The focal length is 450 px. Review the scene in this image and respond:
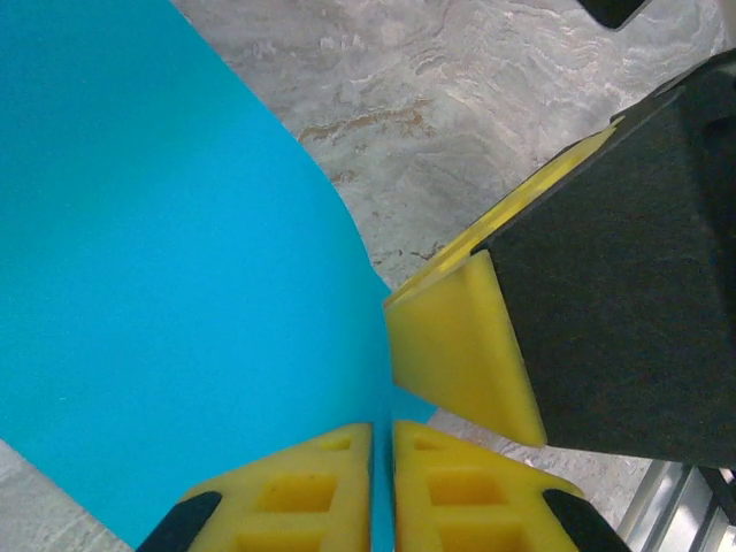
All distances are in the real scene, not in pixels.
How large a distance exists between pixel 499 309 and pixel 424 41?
13.5 cm

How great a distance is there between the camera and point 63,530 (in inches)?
4.10

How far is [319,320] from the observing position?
135 mm

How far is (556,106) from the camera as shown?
0.662 feet

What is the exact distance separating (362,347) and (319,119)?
75mm

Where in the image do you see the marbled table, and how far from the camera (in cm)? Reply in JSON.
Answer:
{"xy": [483, 104], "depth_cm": 18.0}

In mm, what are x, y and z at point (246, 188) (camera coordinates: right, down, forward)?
(-37, -26, 130)

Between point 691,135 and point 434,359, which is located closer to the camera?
point 691,135

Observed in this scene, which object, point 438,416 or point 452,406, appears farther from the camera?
point 438,416

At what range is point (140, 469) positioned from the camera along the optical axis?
0.111 metres

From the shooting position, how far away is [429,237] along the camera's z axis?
161 millimetres

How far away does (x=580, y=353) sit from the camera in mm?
71

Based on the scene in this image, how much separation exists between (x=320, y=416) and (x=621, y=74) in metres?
0.225

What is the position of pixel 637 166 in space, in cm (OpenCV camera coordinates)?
(3.8, -1.6, 6.5)

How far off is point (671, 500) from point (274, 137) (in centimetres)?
24.1

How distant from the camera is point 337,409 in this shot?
13.4cm

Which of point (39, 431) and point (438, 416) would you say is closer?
point (39, 431)

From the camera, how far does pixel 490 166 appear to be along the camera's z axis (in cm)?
17.9
